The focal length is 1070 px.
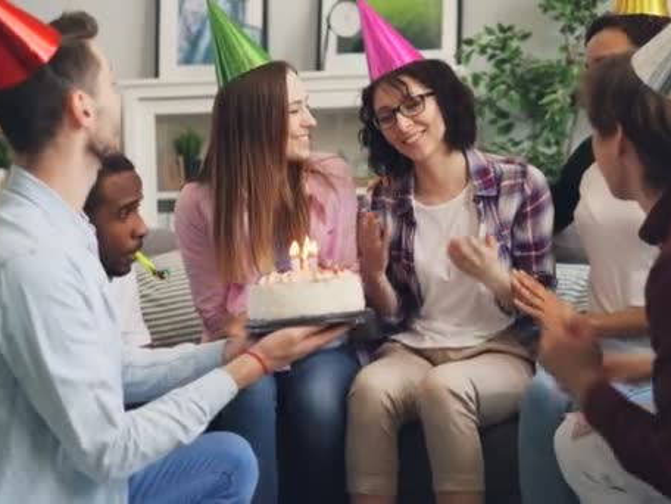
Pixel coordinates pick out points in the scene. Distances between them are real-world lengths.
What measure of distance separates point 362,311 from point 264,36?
2.72m

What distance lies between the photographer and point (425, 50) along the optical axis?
4.16m

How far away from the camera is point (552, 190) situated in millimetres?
2566

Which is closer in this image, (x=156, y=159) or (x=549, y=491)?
(x=549, y=491)

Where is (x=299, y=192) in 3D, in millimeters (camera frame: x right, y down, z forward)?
(-85, -141, 2532)

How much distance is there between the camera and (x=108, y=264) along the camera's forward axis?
220 cm

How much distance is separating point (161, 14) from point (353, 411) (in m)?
2.73

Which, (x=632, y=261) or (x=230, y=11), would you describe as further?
(x=230, y=11)

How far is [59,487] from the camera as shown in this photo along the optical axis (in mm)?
1475

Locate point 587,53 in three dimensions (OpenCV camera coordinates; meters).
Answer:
(0.56, -0.44, 2.35)

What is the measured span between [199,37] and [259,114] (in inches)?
82.5

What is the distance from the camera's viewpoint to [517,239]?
2415 millimetres

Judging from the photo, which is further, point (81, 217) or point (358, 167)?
point (358, 167)

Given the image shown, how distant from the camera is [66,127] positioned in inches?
60.8

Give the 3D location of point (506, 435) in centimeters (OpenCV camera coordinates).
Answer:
(36, 39, 225)

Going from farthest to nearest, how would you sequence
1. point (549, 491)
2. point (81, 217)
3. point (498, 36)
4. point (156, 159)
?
point (156, 159) → point (498, 36) → point (549, 491) → point (81, 217)

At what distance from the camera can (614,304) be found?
7.08 feet

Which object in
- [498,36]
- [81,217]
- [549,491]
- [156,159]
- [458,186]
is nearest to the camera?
[81,217]

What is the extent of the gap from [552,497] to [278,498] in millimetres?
658

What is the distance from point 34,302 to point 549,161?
2632 mm

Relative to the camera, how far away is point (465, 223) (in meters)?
2.42

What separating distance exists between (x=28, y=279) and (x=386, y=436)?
105 centimetres

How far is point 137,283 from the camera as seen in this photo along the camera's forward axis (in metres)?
2.88
